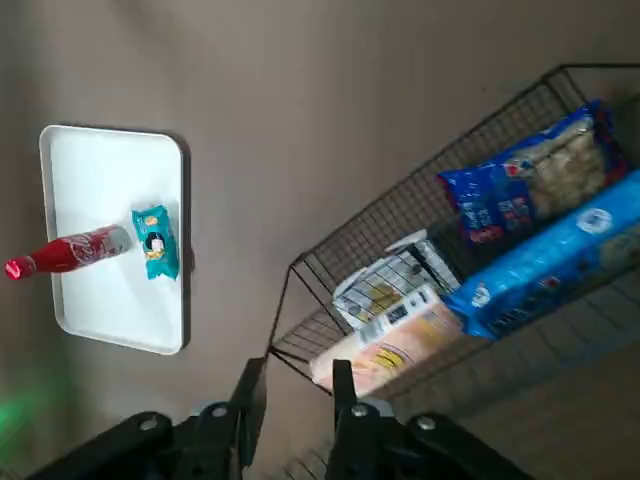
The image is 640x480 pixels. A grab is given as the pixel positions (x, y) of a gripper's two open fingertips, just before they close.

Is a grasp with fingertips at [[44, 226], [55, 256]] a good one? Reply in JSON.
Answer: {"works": false, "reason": "misses"}

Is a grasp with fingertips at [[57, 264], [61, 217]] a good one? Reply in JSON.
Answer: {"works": false, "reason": "misses"}

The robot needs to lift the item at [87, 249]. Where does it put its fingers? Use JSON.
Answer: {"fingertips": [[33, 245], [46, 279]]}

